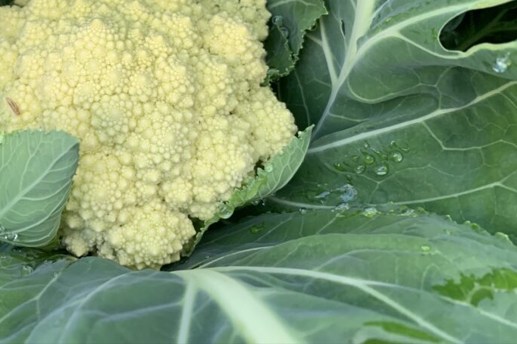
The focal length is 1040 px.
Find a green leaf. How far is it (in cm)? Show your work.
Pixel: (260, 182)
Opposite edges: (184, 249), (311, 131)
Apparent size = sqrt((311 - 184)**2 + (249 - 131)**2) = 173 px
Actual size ~ 7.1 cm
Depth = focal length * actual size / apparent size = 1040 * 7.1 / 173 = 42.7 cm
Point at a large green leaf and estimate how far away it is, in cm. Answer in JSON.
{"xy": [17, 183], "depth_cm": 39.6}
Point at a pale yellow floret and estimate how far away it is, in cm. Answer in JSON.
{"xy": [131, 94], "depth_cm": 44.6}
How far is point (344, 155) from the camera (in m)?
0.47
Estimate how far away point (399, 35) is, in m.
0.43
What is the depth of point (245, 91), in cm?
48.5
